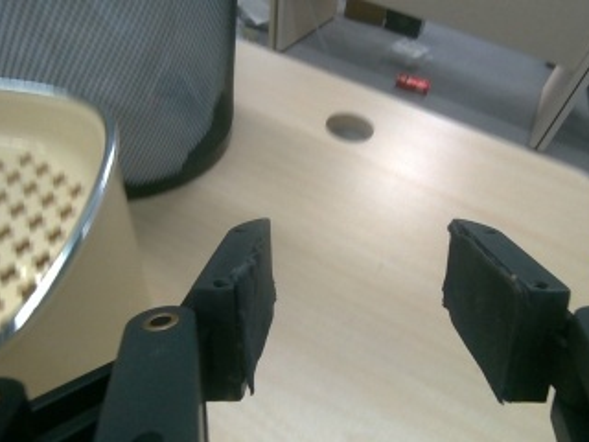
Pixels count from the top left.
In the depth comparison of point x=440, y=48 and point x=372, y=231, the closer one is point x=372, y=231.
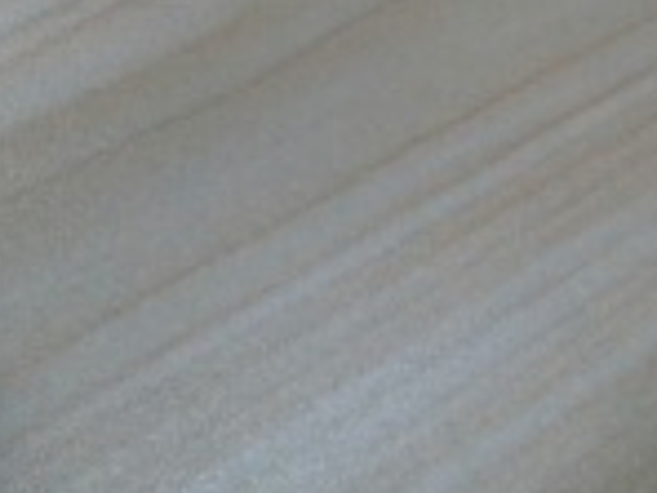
In the depth comparison of point x=481, y=348 and point x=370, y=6, the closer one is point x=481, y=348.
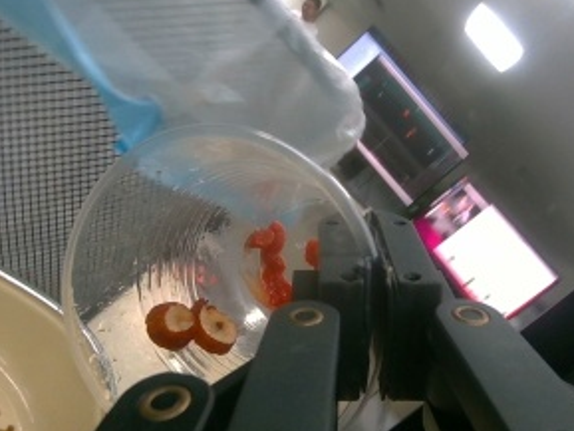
In the depth comparison of point x=483, y=118 and point x=294, y=62, the closer one is point x=294, y=62.
